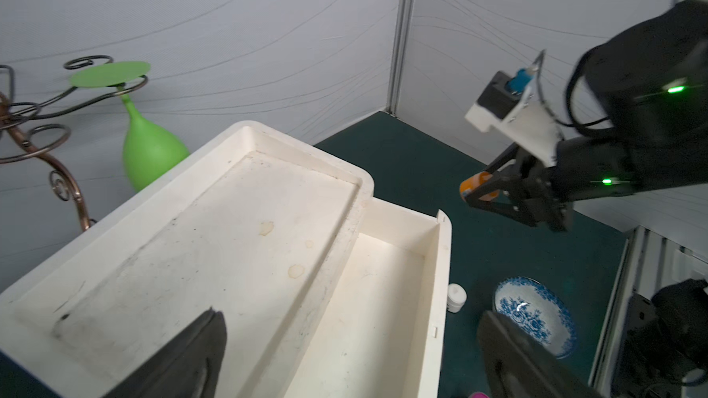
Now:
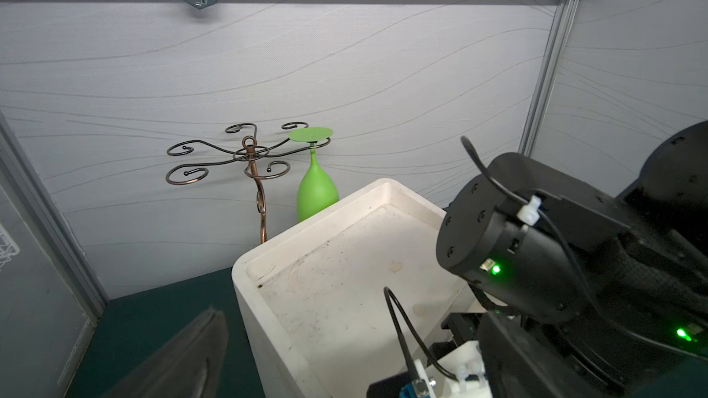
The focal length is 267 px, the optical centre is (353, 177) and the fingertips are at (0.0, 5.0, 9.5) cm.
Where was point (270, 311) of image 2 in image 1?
[70, 361]
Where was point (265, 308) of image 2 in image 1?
[60, 361]
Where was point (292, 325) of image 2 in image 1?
[124, 355]
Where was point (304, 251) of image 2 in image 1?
[135, 244]
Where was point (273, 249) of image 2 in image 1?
[72, 261]
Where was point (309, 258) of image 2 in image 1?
[146, 250]
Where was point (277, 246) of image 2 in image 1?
[80, 253]
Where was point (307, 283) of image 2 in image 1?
[146, 287]
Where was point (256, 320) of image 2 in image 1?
[43, 387]
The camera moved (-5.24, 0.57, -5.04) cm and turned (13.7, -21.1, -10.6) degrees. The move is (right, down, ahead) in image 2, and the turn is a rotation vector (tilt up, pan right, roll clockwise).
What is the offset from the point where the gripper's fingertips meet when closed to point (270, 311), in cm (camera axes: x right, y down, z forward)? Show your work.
In image 1: (70, 361)
Lens distortion: small
Without the rotation = (70, 361) rotated by (-13.7, 21.1, 10.6) degrees = (172, 355)
Parallax in x = 172 − 270 = -98 px
Pixels from centre = 172 − 353 = -181 px
Depth = (focal length × move right − pixels from centre × move ahead) ÷ parallax = (267 × (-5.24) − (-181) × (-5.04)) ÷ (-98) = (-1399.08 − 912.24) ÷ (-98) = -2311.32 ÷ (-98) = 23.6 cm
Right of the camera ≈ -7.3 cm
Down from the camera ≈ 11.1 cm
Offset = (right, down, depth) − fingertips = (-7.3, 11.1, 23.6) − (0.0, 5.0, 9.5) = (-7.3, 6.1, 14.1) cm
Would closing now pinch that exact spot? no
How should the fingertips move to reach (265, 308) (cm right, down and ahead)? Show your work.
In image 1: (60, 361)
Lens distortion: small
Without the rotation = (60, 361) rotated by (-13.7, 21.1, 10.6) degrees = (167, 352)
Parallax in x = 167 − 265 = -98 px
Pixels from centre = 167 − 353 = -186 px
Depth = (focal length × move right − pixels from centre × move ahead) ÷ parallax = (267 × (-5.24) − (-186) × (-5.04)) ÷ (-98) = (-1399.08 − 937.44) ÷ (-98) = -2336.52 ÷ (-98) = 23.8 cm
Right of the camera ≈ -7.9 cm
Down from the camera ≈ 11.0 cm
Offset = (right, down, depth) − fingertips = (-7.9, 11.0, 23.8) − (0.0, 5.0, 9.5) = (-7.9, 6.0, 14.3) cm
Would closing now pinch that exact spot? no
